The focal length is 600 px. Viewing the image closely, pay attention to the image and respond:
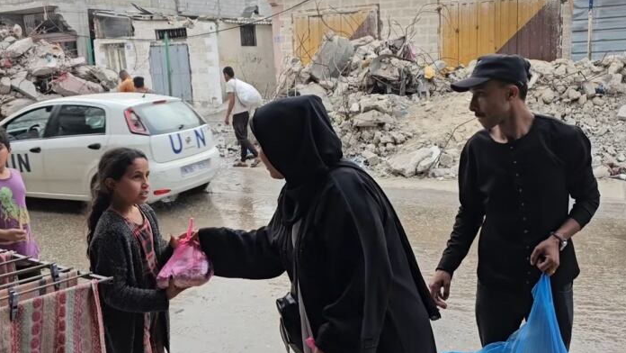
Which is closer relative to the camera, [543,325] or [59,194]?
[543,325]

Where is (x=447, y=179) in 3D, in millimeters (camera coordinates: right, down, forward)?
(2087, 48, 9257)

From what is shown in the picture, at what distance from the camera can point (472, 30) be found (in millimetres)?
15551

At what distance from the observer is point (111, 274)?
231 cm

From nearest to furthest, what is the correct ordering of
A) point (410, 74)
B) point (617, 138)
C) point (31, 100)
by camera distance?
point (617, 138)
point (410, 74)
point (31, 100)

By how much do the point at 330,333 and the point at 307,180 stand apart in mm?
481

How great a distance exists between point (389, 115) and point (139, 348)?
9186 mm

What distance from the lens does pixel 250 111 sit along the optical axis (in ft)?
37.9

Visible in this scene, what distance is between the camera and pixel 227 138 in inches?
534

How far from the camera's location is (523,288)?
256 cm

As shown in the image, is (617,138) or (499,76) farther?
(617,138)

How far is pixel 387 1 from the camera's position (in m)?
16.7

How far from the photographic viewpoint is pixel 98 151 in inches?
298

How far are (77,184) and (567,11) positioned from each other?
40.1 ft

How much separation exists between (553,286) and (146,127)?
5874mm

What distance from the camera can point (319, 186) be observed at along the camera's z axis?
1.91 meters

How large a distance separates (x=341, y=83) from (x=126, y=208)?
35.5 ft

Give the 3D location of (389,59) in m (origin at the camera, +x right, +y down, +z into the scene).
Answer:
(1.60, -2.45, 12.56)

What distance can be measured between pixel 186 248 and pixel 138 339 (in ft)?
1.59

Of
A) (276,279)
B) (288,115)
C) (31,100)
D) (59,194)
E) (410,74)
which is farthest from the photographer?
(31,100)

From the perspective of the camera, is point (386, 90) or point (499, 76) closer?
point (499, 76)

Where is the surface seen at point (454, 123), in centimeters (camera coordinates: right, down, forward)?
(258, -96, 1085)

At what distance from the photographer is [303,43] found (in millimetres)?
17942
